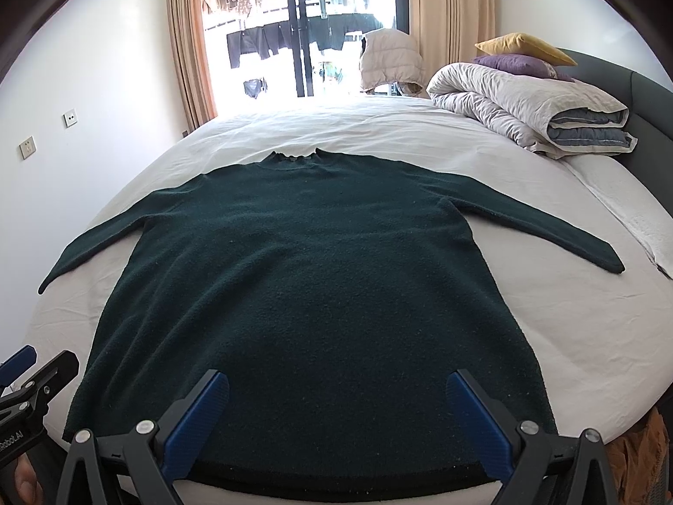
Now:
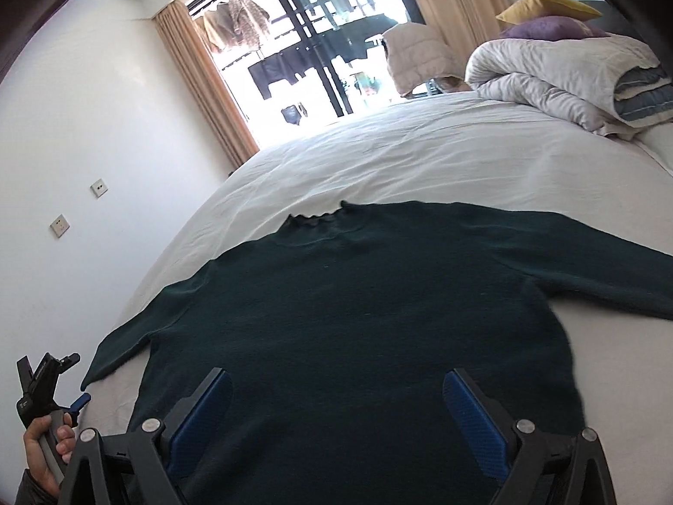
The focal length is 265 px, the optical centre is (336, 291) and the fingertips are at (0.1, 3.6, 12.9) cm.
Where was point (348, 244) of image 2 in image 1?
[323, 171]
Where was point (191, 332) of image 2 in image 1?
[188, 213]
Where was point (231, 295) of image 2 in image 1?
[226, 192]
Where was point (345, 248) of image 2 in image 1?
[320, 173]
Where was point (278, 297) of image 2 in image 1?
[269, 193]
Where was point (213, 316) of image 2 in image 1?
[210, 204]
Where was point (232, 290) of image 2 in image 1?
[226, 190]
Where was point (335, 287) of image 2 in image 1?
[313, 190]
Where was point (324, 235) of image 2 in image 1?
[303, 165]
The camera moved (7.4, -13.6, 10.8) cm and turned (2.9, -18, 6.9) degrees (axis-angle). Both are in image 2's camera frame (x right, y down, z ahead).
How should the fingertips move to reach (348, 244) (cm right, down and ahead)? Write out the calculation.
In image 1: (323, 171)
Lens distortion: too large to triangulate
Depth: about 32.3 cm
Right of the camera: about 1.5 cm
Down from the camera: about -5.9 cm
From the fingertips = (right, down, depth) - fingertips = (1.5, -5.9, 32.3) - (0.1, 3.6, 12.9) = (1.4, -9.5, 19.4) cm
Between the fingers? no
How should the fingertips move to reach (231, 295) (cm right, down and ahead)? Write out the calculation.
In image 1: (226, 192)
Lens distortion: too large to triangulate
Depth: about 33.7 cm
Right of the camera: about -14.1 cm
Down from the camera: about 0.4 cm
From the fingertips = (right, down, depth) - fingertips = (-14.1, 0.4, 33.7) - (0.1, 3.6, 12.9) = (-14.2, -3.2, 20.8) cm
Between the fingers? no
